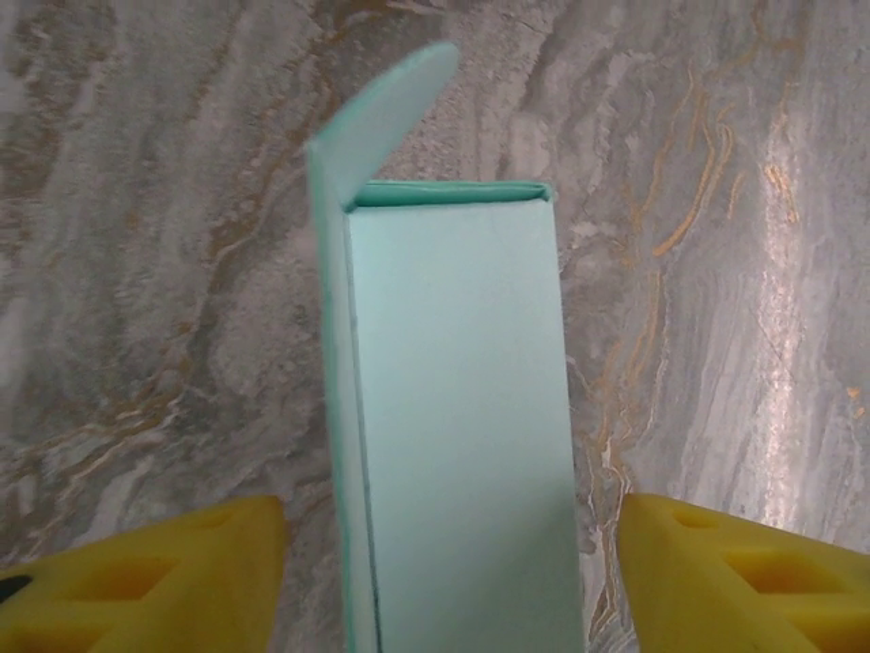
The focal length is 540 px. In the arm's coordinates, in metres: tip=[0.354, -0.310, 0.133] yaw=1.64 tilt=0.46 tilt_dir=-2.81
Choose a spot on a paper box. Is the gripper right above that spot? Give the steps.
Paper box: at (456, 436)
Going straight down, the gripper lands at: (452, 517)
Offset right in the image ≈ 0.001 m
Offset up in the image ≈ 0.015 m
Image right, in the arm's axes = (cos(yaw), sin(yaw)) = (cos(1.64), sin(1.64)) = (-0.069, 0.998)
Image up, in the arm's axes = (-sin(yaw), cos(yaw)) = (-0.998, -0.069)
Move = offset right × image right + offset up × image up = 0.001 × (-0.069, 0.998) + 0.015 × (-0.998, -0.069) = (-0.015, 0.000) m
Target = tip + move = (0.354, -0.310) + (-0.015, 0.000) = (0.339, -0.310) m
Length of the move = √((-0.015)² + 0.000²) = 0.015 m
Lined up (within 0.02 m)? 0.015 < 0.02, so yes
